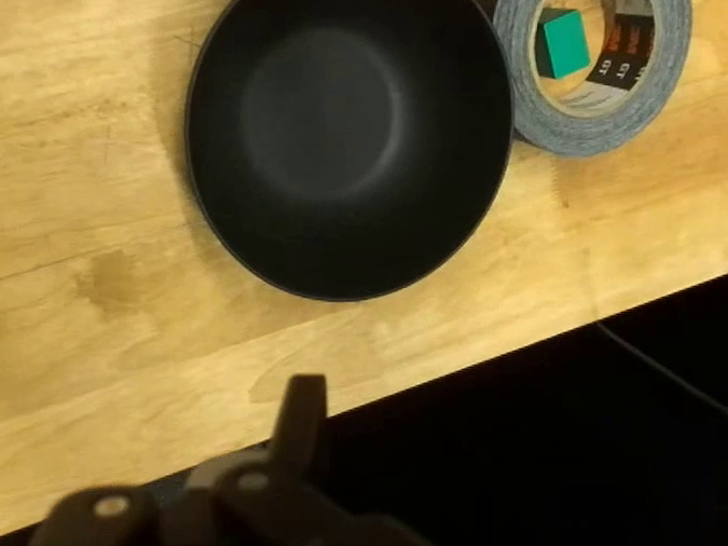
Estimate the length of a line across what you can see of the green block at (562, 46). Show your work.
True size ~ 3.6 cm
Edges: (562, 11), (562, 79)
Size in pixels = 79 - 11 = 68 px
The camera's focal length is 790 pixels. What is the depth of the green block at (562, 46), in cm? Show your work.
Depth = focal length * true size / size in pixels = 790 * 3.6 / 68 = 41.8 cm
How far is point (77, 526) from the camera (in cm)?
10.3
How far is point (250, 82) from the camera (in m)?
0.41
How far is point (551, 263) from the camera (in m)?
0.53
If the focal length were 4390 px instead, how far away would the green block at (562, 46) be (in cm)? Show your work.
Depth = focal length * true size / size in pixels = 4390 * 3.6 / 68 = 232.4 cm
